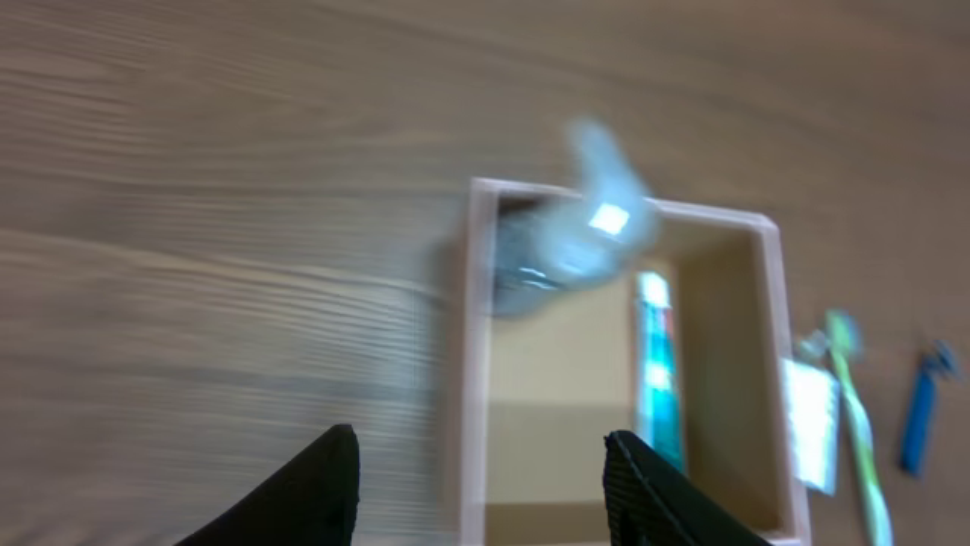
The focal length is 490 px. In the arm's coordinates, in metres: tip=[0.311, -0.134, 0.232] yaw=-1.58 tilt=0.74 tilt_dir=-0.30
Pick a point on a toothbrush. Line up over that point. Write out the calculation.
Toothbrush: at (840, 325)
Spot straight below the gripper: (389, 411)
Gap right in the picture ≈ 0.379 m
Gap up in the picture ≈ 0.073 m
Picture right, in the arm's axes = (cos(yaw), sin(yaw)) = (cos(-1.58), sin(-1.58)) = (-0.009, -1.000)
Picture up, in the arm's axes = (-sin(yaw), cos(yaw)) = (1.000, -0.009)
Move = gap right * picture right + gap up * picture up = 0.379 * (-0.009, -1.000) + 0.073 * (1.000, -0.009) = (0.070, -0.380) m
Goal = tip + move = (0.311, -0.134) + (0.070, -0.380) = (0.381, -0.514) m
Length of the move = sqrt(0.070^2 + (-0.380)^2) = 0.386 m
Lined up before moving (within 0.02 m)? 0.386 >= 0.02, so no
